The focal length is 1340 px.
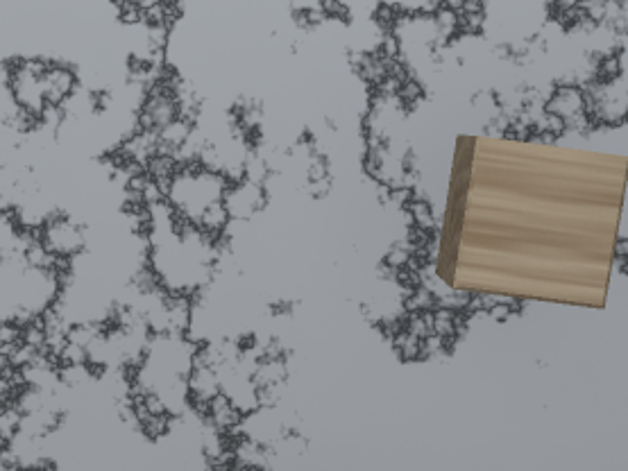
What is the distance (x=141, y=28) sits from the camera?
0.352 m

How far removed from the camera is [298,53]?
0.354 m

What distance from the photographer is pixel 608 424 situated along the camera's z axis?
0.365m

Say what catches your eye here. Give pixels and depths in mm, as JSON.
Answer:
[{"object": "block", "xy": [531, 220], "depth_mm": 322}]

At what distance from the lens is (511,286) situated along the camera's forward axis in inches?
12.73
